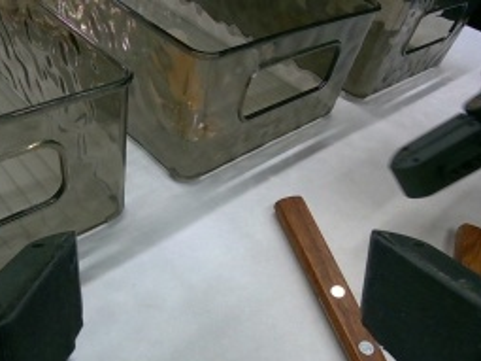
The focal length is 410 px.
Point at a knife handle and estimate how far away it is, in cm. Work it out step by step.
Position in the image: (306, 239)
Opposite edges: (315, 294), (343, 279)
Size in pixels = sqrt((343 - 315)^2 + (294 - 279)^2) = 32 px
Real size ≈ 1.5 cm
Depth = focal length * real size / size in pixels = 410 * 1.5 / 32 = 19.2 cm
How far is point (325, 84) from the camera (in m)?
0.266
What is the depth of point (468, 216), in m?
0.248
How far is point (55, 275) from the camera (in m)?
0.082
